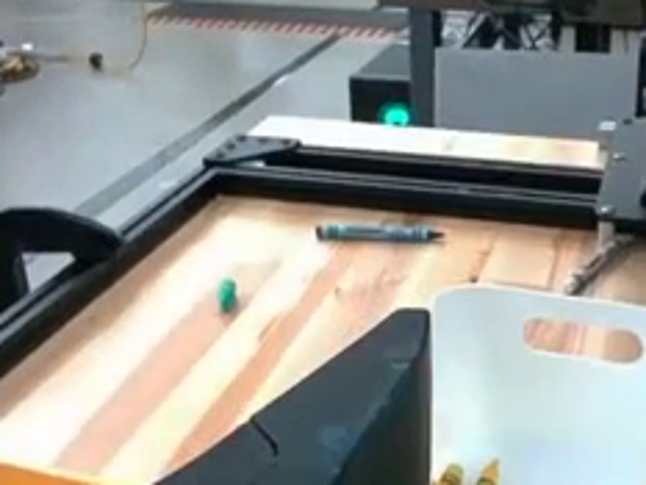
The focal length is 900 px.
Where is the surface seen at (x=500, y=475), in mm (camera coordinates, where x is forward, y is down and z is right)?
(424, 111, 84)

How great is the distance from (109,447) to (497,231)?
309 mm

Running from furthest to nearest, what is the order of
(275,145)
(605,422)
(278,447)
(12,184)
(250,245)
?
1. (12,184)
2. (275,145)
3. (250,245)
4. (605,422)
5. (278,447)

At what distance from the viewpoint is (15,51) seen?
4158mm

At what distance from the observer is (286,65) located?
406.7cm

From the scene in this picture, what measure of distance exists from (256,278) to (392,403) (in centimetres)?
54.7

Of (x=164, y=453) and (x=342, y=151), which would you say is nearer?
(x=164, y=453)

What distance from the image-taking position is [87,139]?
11.158ft

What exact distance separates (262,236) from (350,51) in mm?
3624

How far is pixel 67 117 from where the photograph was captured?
11.910ft

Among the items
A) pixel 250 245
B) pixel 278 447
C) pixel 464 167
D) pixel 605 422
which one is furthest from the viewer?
pixel 464 167

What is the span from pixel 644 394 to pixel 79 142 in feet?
10.356

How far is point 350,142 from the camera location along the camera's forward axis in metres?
0.797

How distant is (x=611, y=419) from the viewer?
1.381ft

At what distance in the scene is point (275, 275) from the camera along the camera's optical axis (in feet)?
2.053

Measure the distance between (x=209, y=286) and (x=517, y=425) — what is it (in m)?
0.253

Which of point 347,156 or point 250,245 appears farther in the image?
point 347,156

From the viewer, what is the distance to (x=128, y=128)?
136.24 inches

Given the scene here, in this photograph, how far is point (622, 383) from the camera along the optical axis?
0.414 meters

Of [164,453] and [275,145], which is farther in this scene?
[275,145]

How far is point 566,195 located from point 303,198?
20.7 centimetres

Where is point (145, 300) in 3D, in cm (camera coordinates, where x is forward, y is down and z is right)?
(61.0, 3.6, -10.9)

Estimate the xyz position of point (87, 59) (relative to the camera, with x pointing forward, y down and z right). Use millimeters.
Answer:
(4222, -816, -1014)
